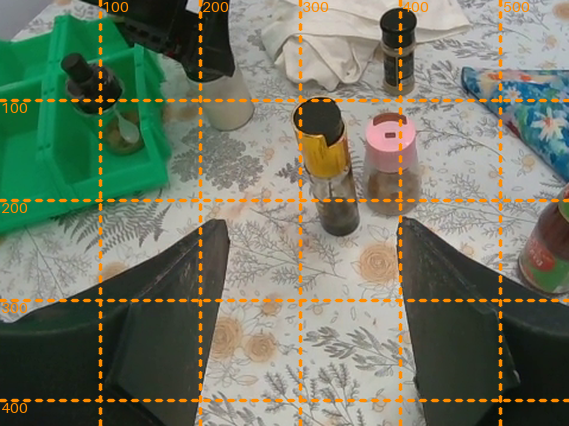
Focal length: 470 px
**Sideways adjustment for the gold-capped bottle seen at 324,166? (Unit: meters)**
right by 0.009

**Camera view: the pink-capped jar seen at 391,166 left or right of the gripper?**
right

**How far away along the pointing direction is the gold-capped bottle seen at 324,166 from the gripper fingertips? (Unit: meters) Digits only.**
0.172

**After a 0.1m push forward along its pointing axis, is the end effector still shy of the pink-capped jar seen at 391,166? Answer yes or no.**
Yes

